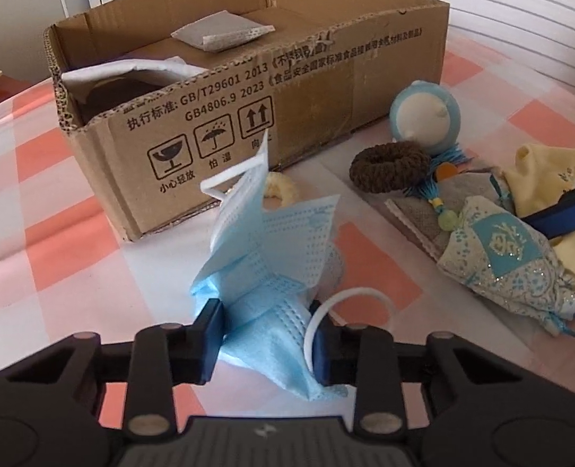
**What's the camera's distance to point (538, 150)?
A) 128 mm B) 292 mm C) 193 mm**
C

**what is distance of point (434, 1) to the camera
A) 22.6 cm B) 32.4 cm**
A

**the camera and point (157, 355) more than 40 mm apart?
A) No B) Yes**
B

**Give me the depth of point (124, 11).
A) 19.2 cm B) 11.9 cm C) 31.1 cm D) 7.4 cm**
C

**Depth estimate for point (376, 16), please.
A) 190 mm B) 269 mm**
A

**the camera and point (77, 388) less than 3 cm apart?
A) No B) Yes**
A

